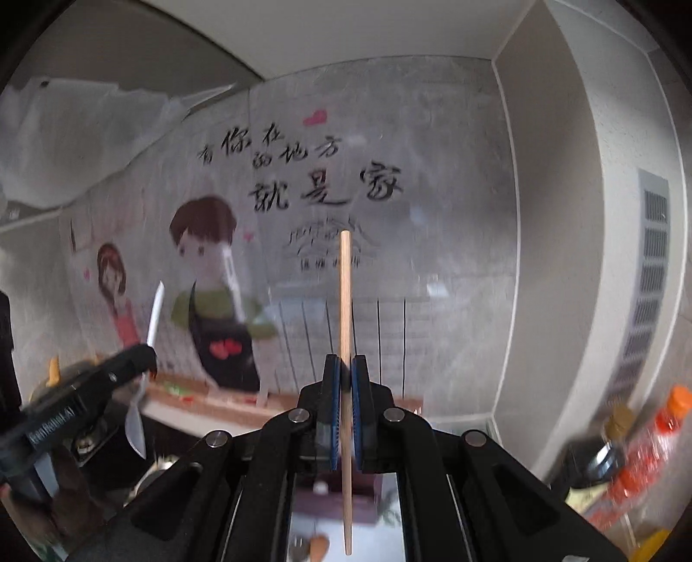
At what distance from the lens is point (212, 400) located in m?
0.562

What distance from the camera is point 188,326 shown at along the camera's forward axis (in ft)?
1.649

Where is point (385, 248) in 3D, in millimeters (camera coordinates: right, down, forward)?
(58, -65, 378)

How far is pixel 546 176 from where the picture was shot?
22.7 cm

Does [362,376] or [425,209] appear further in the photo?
[425,209]

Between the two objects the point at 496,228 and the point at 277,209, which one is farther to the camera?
the point at 277,209

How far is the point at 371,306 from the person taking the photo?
410mm

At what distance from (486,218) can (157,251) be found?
617 mm

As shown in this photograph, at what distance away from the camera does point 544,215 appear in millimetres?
249

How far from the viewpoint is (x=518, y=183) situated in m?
0.305

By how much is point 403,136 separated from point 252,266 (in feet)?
1.028

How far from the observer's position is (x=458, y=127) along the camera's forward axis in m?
0.300

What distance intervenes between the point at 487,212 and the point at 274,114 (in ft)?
1.166

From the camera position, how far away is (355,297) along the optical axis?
410 millimetres

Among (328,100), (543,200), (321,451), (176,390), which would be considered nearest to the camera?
(321,451)

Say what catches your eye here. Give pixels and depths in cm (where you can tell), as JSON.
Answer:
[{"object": "wooden chopstick", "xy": [345, 329]}, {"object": "purple holder", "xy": [333, 504], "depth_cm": 28.5}]

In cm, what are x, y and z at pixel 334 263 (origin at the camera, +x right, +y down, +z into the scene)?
(-1.5, -4.5, 39.9)
